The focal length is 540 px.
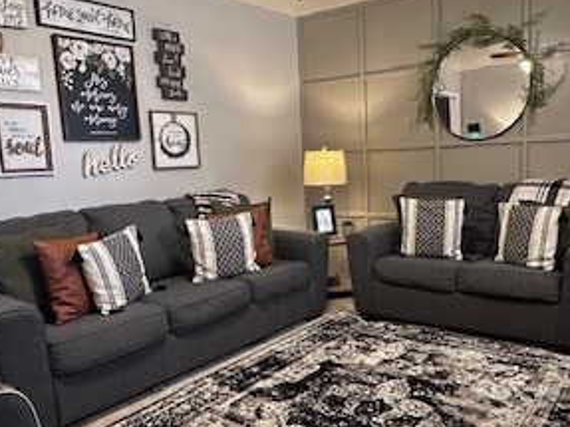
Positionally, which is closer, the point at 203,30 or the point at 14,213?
the point at 14,213

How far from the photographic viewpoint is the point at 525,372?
2583 mm

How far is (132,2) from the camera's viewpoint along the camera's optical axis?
366 cm

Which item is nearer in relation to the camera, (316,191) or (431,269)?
(431,269)

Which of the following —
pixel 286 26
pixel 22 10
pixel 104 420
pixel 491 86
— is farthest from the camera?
pixel 286 26

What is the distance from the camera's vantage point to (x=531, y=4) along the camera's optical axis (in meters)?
3.54

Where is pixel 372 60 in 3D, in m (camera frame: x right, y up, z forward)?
(0.74, 1.25, 4.38)

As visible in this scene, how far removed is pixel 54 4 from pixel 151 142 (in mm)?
981

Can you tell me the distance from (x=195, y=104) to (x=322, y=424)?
2625 mm

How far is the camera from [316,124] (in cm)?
486

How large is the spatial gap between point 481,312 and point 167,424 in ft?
6.09

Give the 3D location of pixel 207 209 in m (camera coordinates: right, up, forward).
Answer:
(-0.50, 0.02, 3.67)

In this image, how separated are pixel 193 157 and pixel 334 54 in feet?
5.15

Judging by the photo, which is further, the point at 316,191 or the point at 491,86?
the point at 316,191

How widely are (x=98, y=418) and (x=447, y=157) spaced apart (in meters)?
2.95

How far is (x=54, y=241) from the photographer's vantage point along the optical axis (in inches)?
107

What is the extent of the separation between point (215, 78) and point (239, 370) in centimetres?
231

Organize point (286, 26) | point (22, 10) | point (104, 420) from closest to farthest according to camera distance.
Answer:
point (104, 420) < point (22, 10) < point (286, 26)

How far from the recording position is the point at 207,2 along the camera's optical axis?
13.5ft

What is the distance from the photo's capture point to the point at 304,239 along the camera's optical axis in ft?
12.0

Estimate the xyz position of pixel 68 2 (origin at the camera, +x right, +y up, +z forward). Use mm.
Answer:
(-1247, 1231, 3332)

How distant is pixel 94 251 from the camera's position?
2.74 metres

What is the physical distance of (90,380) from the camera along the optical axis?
2471 millimetres
